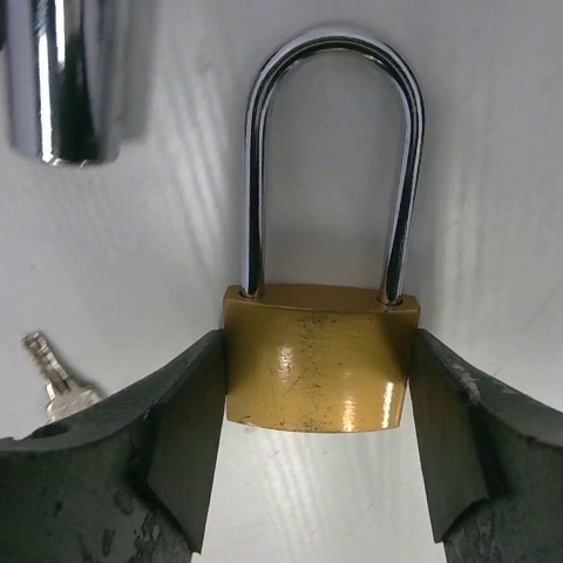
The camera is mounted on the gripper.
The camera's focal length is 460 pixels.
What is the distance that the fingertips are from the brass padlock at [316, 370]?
15 millimetres
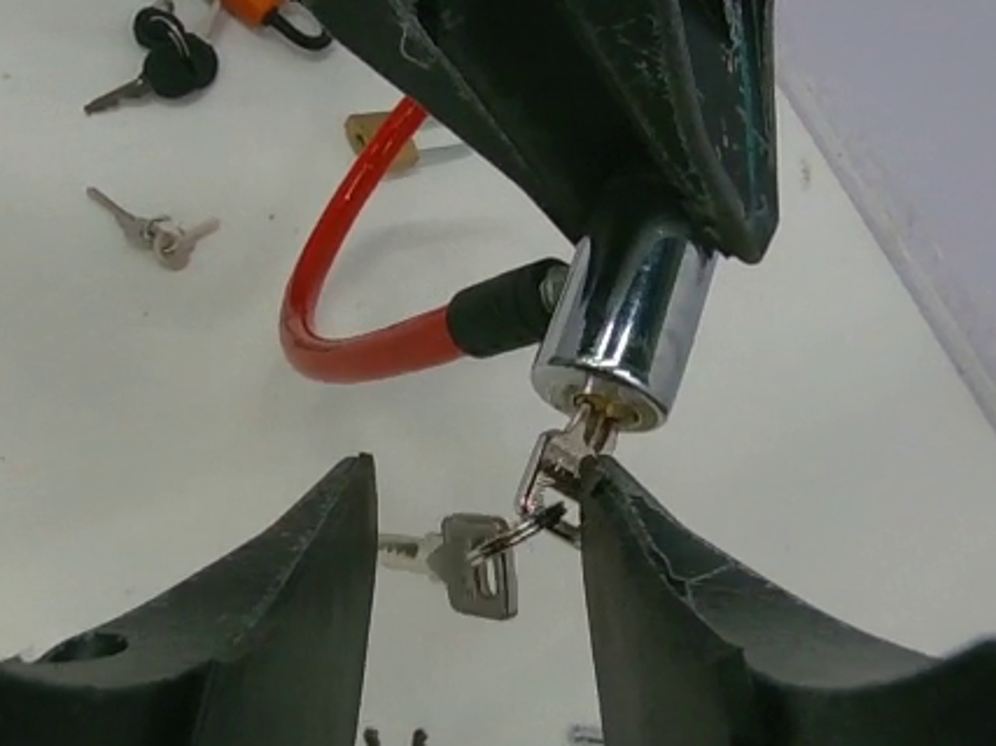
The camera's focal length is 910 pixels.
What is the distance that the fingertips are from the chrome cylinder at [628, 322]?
35 millimetres
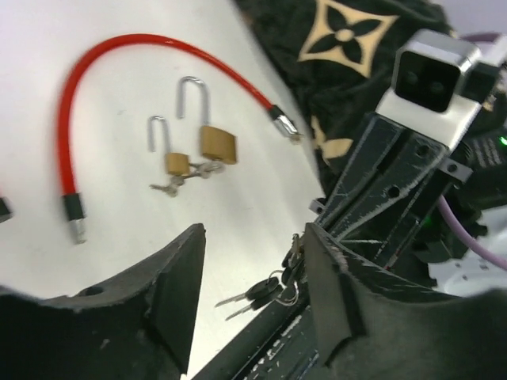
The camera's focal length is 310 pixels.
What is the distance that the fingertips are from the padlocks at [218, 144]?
301 millimetres
